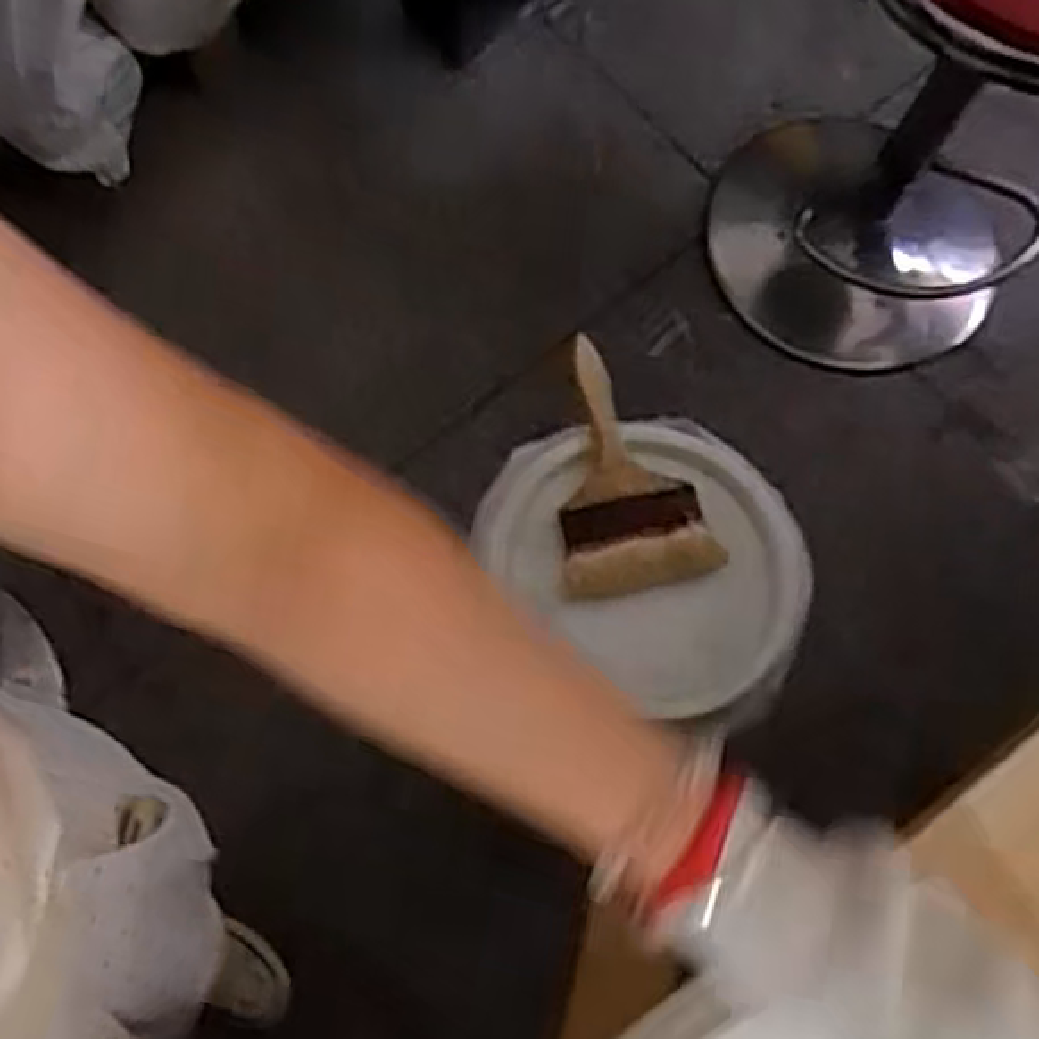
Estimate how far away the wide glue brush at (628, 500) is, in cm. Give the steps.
Edges: (582, 332), (591, 600)
Real span across the view ≈ 22.0 cm
Apparent span = √((591 - 582)² + (600 - 332)²) = 268 px
Focal length ≈ 1190 px
Depth = focal length · real span / apparent span = 1190 · 22.0 / 268 = 97.7 cm
